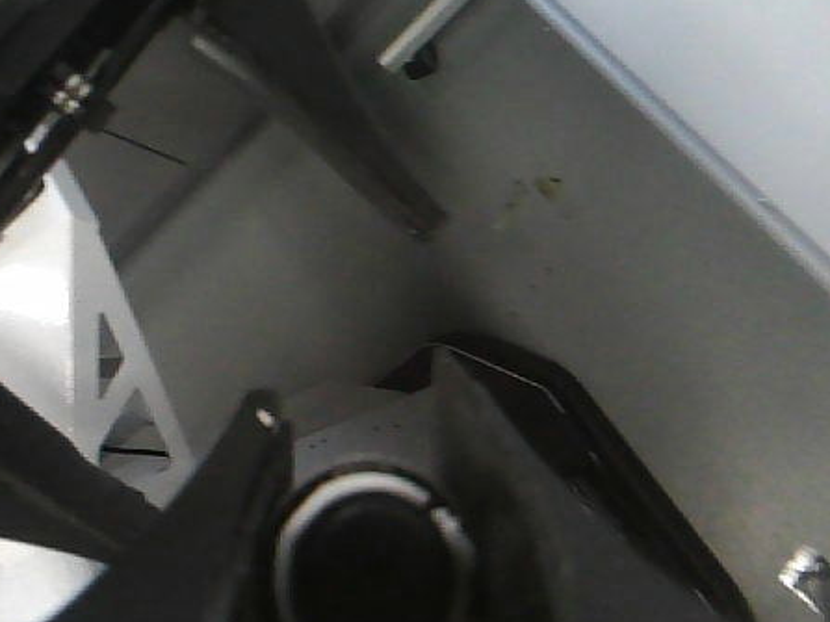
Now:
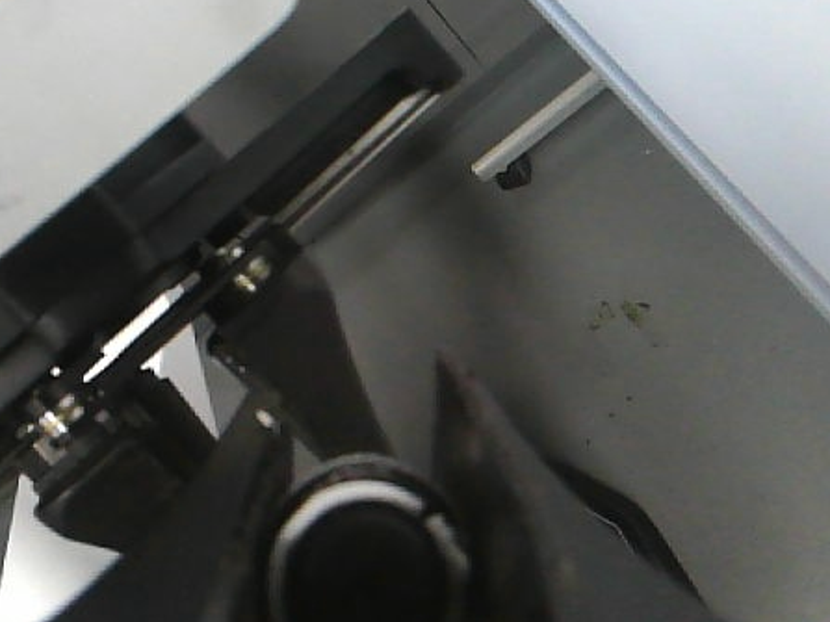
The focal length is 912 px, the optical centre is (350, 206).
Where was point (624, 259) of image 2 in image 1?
[534, 136]
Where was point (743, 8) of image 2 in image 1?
out of view
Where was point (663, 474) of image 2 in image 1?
[585, 336]
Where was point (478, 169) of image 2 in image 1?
[384, 60]
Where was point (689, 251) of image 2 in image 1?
[595, 122]
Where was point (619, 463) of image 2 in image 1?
[543, 331]
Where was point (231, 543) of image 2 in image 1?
on the gripper
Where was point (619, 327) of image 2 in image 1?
[534, 203]
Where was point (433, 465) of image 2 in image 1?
on the gripper
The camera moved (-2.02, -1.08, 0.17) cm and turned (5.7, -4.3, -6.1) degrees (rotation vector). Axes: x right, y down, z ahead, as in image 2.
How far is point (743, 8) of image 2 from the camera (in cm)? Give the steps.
In image 1: out of view, so can't triangulate
Depth ≈ 40.0 cm
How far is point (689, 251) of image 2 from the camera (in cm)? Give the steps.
In image 1: (595, 122)
Lens distortion: small
Without the rotation = (595, 122) rotated by (-5.7, 4.3, 6.1) degrees = (672, 243)
Parallax in x = 672 - 689 = -17 px
Pixels from centre = 672 - 350 = 322 px
Depth = (focal length * move right - pixels from centre * move ahead) / parallax = (912 * (-2.02) - 322 * 0.17) / (-17) = (-1842.24 - 54.74) / (-17) = -1896.98 / (-17) = 111.6 cm
